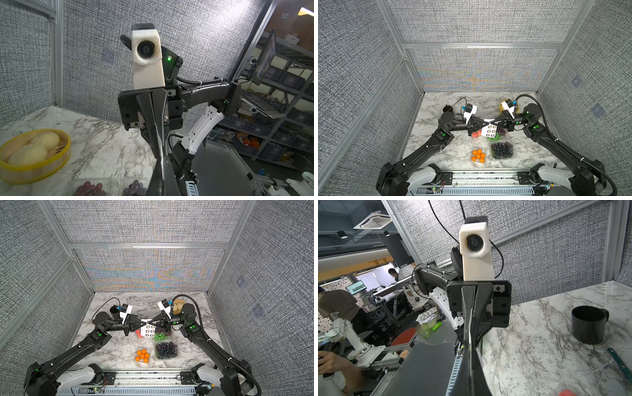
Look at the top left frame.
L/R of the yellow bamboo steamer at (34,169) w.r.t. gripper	left
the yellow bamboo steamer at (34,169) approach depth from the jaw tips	129mm
